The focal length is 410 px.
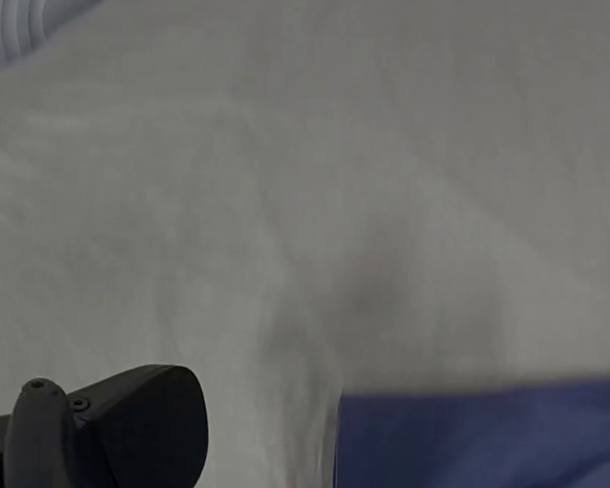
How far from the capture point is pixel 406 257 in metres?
0.30

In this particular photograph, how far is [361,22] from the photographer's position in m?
0.54

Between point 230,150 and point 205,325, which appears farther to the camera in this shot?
point 230,150

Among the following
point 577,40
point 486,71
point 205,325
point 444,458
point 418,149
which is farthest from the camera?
point 577,40

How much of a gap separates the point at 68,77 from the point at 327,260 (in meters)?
0.50

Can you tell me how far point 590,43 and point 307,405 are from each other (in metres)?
0.64

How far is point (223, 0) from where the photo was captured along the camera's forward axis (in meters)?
0.63

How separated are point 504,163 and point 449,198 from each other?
0.07 meters

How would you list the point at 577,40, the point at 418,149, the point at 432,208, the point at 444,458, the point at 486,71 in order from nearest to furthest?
the point at 444,458
the point at 432,208
the point at 418,149
the point at 486,71
the point at 577,40

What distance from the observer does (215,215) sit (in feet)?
1.15

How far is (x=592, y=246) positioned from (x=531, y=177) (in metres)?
0.09

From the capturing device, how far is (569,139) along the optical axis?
34.7 centimetres

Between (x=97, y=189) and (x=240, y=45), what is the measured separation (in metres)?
0.28

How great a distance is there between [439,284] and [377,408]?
0.330 feet

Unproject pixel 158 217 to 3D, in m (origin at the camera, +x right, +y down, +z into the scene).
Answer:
(-0.131, -0.019, 0.356)

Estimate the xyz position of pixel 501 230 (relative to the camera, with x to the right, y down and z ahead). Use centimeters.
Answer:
(15.5, -0.8, 30.1)

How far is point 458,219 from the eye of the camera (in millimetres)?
313

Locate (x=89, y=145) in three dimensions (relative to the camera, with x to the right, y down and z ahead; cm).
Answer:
(-25.0, -9.7, 42.6)

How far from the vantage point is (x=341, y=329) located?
0.28 meters

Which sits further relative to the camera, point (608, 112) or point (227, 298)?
point (608, 112)

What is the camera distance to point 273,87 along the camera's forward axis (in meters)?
0.44

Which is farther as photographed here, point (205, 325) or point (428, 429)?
point (205, 325)

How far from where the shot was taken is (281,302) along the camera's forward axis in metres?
0.30
